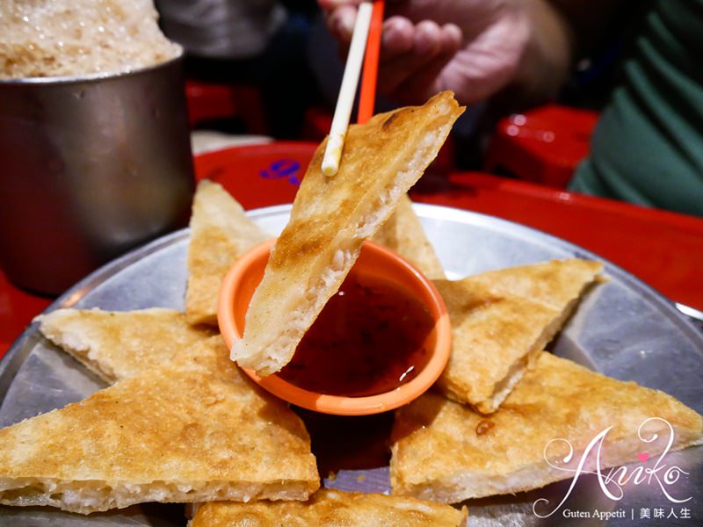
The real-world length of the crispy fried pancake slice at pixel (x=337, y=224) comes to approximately 10.1 cm.
